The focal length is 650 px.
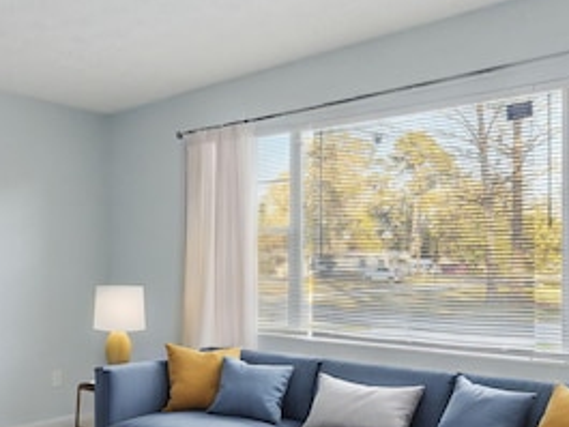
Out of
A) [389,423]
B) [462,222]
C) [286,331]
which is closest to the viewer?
[389,423]

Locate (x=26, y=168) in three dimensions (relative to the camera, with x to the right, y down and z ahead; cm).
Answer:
(-196, -33, 485)

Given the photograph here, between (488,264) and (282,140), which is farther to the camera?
(282,140)

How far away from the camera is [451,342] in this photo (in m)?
3.51

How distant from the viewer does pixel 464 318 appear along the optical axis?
3507 mm

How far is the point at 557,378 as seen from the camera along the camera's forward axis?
3.16m

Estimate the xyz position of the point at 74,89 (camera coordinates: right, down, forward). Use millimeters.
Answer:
(-1543, -890, 4746)

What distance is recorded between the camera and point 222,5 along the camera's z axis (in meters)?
3.40

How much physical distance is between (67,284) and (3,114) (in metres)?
1.37

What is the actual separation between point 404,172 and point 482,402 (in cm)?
145

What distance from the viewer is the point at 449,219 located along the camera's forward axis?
11.8 feet

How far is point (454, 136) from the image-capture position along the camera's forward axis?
12.0 feet

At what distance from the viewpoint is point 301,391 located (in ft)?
11.8

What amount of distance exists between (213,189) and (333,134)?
961mm

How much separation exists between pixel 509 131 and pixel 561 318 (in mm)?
977

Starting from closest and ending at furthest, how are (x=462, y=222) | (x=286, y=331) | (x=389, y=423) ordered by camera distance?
(x=389, y=423) < (x=462, y=222) < (x=286, y=331)

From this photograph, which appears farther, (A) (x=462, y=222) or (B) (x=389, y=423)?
(A) (x=462, y=222)

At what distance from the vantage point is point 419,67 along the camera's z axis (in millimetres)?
3746

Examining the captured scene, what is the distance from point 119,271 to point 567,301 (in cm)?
347

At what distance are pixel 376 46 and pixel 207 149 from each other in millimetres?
1394

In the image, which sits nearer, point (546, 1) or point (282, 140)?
point (546, 1)

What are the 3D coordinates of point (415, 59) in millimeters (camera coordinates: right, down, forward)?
(714, -837, 3769)

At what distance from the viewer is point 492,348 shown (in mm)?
3375
